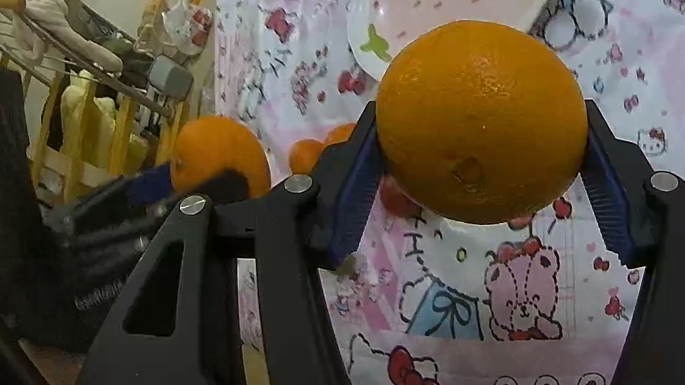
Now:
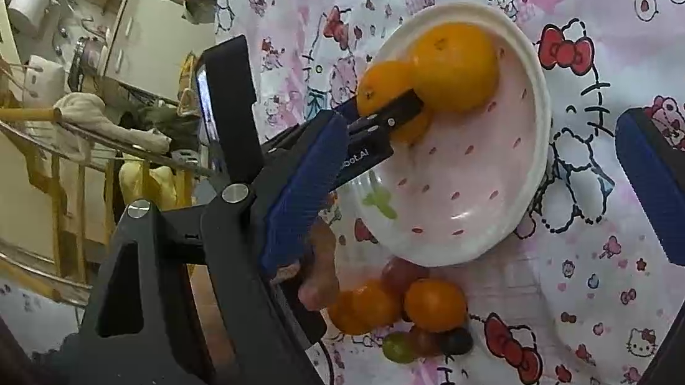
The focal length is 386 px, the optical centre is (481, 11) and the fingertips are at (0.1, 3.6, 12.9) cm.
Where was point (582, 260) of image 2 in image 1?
[586, 67]
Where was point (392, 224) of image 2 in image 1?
[387, 67]
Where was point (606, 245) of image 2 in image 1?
[609, 51]
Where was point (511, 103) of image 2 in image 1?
out of view
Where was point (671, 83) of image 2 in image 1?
out of view
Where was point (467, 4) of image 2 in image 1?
out of view
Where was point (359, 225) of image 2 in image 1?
[345, 77]
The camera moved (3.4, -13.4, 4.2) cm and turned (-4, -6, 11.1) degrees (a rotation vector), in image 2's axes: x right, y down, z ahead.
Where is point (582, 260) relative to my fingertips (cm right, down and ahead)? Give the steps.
Same point in image 1: (586, 67)
Lens distortion: too large to triangulate
Depth ≈ 17.6 cm
Right of the camera ≈ 5.6 cm
Down from the camera ≈ 13.8 cm
From the fingertips = (right, down, depth) - fingertips = (5.6, 13.8, 17.6) - (0.1, 3.6, 12.9) = (5.5, 10.2, 4.7) cm
Would closing now pinch that exact spot? no
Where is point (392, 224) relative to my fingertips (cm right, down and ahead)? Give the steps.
Same point in image 1: (387, 67)
Lens distortion: too large to triangulate
Depth ≈ 25.9 cm
Right of the camera ≈ -6.8 cm
Down from the camera ≈ 16.4 cm
From the fingertips = (right, down, depth) - fingertips = (-6.8, 16.4, 25.9) - (0.1, 3.6, 12.9) = (-6.9, 12.8, 13.0) cm
Would closing now pinch that exact spot? no
